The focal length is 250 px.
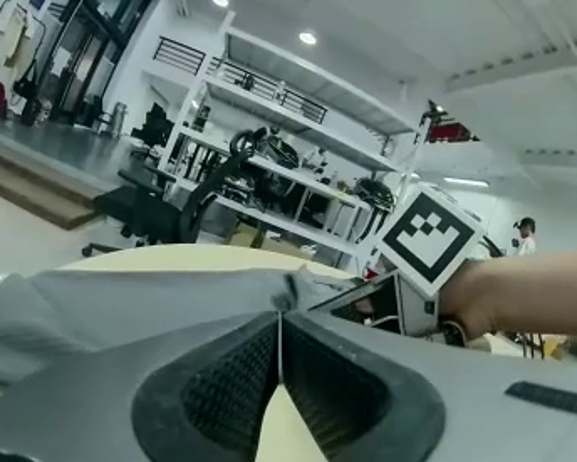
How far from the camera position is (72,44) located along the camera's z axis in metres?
3.140

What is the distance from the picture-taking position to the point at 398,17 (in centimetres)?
185.1

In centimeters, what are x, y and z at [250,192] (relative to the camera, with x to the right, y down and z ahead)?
(-28.8, -29.3, 190.0)

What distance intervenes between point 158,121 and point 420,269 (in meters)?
5.724

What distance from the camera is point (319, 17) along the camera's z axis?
2057 millimetres

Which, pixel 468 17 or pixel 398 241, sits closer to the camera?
pixel 398 241

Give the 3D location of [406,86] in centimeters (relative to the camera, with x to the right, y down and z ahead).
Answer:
(140.6, -163.4, 250.0)

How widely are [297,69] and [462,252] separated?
2.064 m

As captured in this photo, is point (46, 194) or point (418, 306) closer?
point (418, 306)

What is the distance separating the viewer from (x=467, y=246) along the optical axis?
171 millimetres

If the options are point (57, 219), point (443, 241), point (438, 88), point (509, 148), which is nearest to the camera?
point (443, 241)

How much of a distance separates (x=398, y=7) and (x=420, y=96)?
104.3cm

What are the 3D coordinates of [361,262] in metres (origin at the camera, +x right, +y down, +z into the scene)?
(0.698, 0.314, 2.408)

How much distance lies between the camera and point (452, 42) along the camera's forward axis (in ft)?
6.117

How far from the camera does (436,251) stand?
184 millimetres

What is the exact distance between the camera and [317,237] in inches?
81.67

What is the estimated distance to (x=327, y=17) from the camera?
206.4 centimetres

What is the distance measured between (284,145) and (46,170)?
88.60 inches

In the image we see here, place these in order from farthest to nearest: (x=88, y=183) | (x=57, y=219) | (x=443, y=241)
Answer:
(x=88, y=183)
(x=57, y=219)
(x=443, y=241)

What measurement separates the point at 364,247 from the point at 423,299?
2204mm

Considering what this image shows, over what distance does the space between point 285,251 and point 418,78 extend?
2469 mm

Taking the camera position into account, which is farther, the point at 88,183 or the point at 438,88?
the point at 438,88

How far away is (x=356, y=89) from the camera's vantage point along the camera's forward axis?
181.1cm
